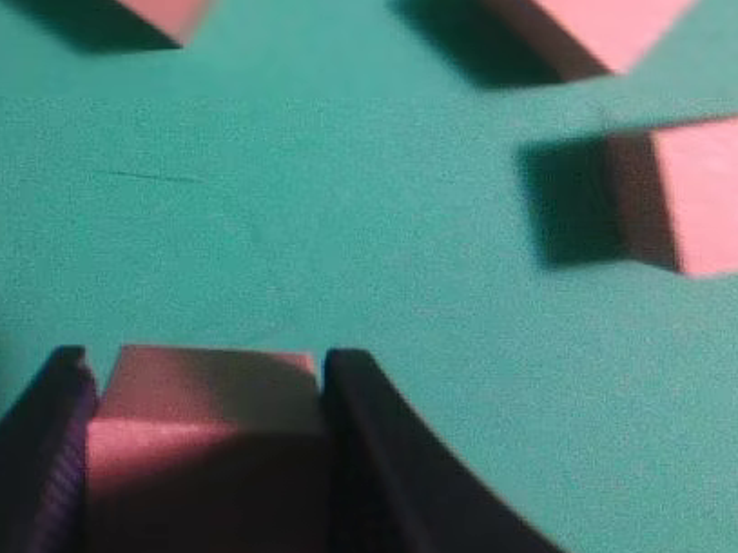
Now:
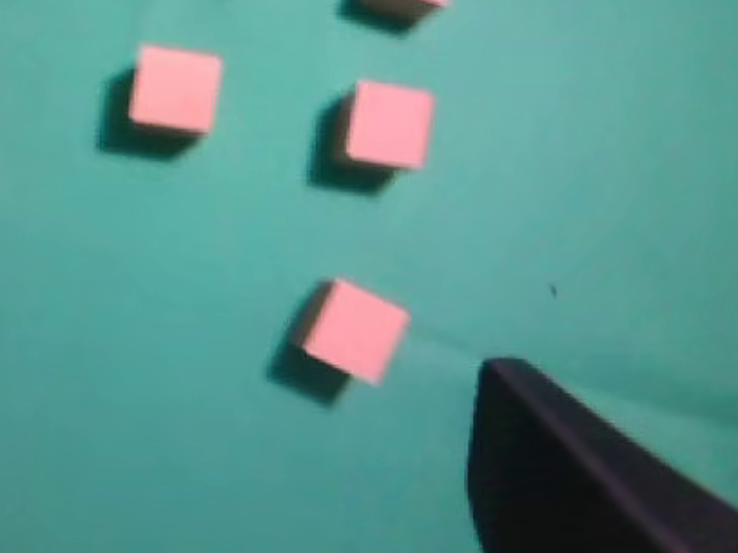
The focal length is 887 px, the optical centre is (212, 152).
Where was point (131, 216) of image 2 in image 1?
out of view
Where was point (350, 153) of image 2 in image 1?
out of view
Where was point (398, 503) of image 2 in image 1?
out of view
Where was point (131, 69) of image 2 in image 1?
out of view
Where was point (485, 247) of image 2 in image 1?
out of view
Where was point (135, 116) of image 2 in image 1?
out of view
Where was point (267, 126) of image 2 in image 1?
out of view
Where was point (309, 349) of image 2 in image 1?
out of view
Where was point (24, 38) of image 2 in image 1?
out of view
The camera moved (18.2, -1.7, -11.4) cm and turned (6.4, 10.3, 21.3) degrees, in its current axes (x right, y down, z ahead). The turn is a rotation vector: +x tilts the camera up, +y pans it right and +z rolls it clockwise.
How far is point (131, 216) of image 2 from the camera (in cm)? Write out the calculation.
Match in image 1: out of view, so can't triangulate
Depth ≈ 35.3 cm
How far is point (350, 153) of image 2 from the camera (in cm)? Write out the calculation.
Match in image 1: out of view, so can't triangulate
Depth ≈ 33.8 cm
